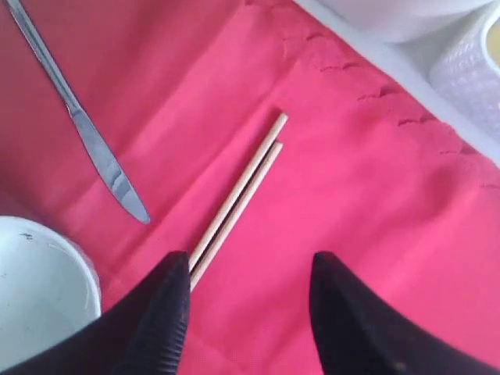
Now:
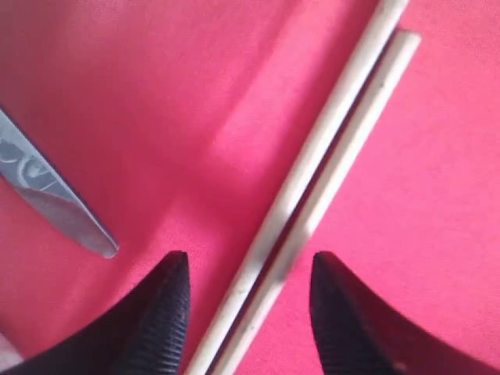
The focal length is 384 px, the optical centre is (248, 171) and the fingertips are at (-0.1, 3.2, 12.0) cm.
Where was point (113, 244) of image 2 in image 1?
[147, 217]
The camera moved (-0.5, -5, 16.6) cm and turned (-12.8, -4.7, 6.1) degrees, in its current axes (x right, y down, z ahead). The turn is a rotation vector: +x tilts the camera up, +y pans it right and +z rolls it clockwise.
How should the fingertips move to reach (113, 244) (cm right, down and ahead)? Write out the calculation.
In image 1: (147, 217)
Lens distortion: small
Corrected for the turn = (147, 217) rotated by (12.8, 4.7, -6.1) degrees = (181, 140)
Parallax in y = 140 - 244 = -104 px
Pixels from centre = 140 - 171 = -31 px
Depth = (focal length * move down - pixels from centre * move ahead) / parallax = (384 * (-5) - (-31) * 16.6) / (-104) = (-1920 - (-514.6)) / (-104) = -1405.4 / (-104) = 13.5 cm
Right of the camera = (x - centre x) * depth / focal length = (113 - 248) * 13.5 / 384 = -4.7 cm
Down from the camera = (y - centre y) * depth / focal length = (244 - 171) * 13.5 / 384 = 2.6 cm
From the fingertips = (right, down, depth) - fingertips = (-4.7, 2.6, 13.5) - (-0.1, 3.2, 12.0) = (-4.6, -0.6, 1.5) cm
Would closing now pinch that exact spot? no
